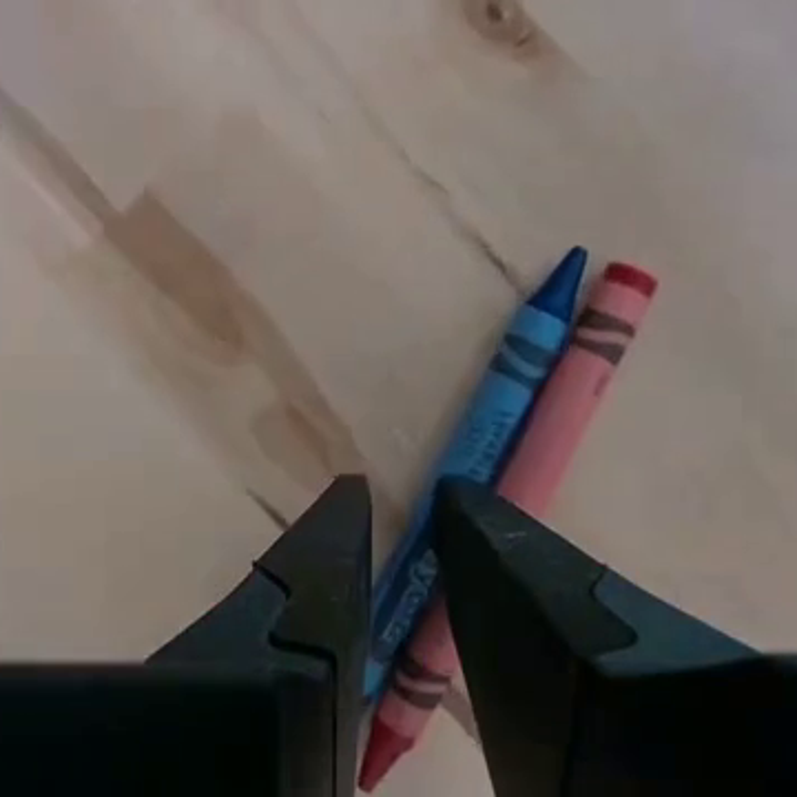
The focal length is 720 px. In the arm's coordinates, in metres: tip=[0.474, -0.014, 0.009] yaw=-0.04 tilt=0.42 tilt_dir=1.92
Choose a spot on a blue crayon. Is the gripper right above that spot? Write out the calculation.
Blue crayon: pixel (514, 379)
Going straight down, the gripper lands at: (423, 509)
Error right in the image ≈ 0.014 m
Error up in the image ≈ 0.021 m
Image right, in the arm's axes = (cos(yaw), sin(yaw)) = (cos(-0.04), sin(-0.04)) = (0.999, -0.040)
Image up, in the arm's axes = (-sin(yaw), cos(yaw)) = (0.040, 0.999)
Move = error right × image right + error up × image up = 0.014 × (0.999, -0.040) + 0.021 × (0.040, 0.999) = (0.015, 0.020) m
Target = tip + move = (0.474, -0.014) + (0.015, 0.020) = (0.489, 0.006) m
Distance to move = √(0.015² + 0.020²) = 0.025 m
Lined up (within 0.02 m)? 0.025 ≥ 0.02, so no
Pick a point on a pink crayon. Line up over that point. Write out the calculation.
Pink crayon: pixel (596, 355)
Going straight down, the gripper lands at: (423, 509)
Error right in the image ≈ 0.027 m
Error up in the image ≈ 0.025 m
Image right, in the arm's axes = (cos(yaw), sin(yaw)) = (cos(-0.04), sin(-0.04)) = (0.999, -0.040)
Image up, in the arm's axes = (-sin(yaw), cos(yaw)) = (0.040, 0.999)
Move = error right × image right + error up × image up = 0.027 × (0.999, -0.040) + 0.025 × (0.040, 0.999) = (0.028, 0.024) m
Target = tip + move = (0.474, -0.014) + (0.028, 0.024) = (0.502, 0.010) m
Distance to move = √(0.028² + 0.024²) = 0.037 m
Lined up before moving (within 0.02 m)? 0.037 ≥ 0.02, so no
